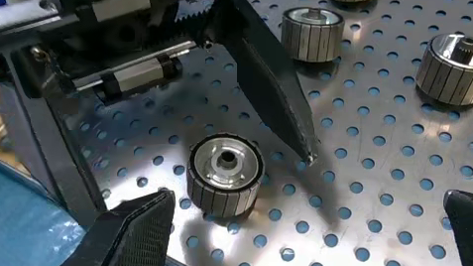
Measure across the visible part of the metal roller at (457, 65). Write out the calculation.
Actual size ≈ 3.4 cm
Endpoints: (443, 102), (469, 37)
Apparent size = √((469 - 443)² + (102 - 37)²) = 70 px
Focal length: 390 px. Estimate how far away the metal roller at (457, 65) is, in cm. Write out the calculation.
Distance = focal length · actual size / apparent size = 390 · 3.4 / 70 = 18.9 cm
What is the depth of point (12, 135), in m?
0.120
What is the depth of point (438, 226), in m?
0.169
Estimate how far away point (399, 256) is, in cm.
16.4
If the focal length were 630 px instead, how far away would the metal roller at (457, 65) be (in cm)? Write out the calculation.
Distance = focal length · actual size / apparent size = 630 · 3.4 / 70 = 30.6 cm
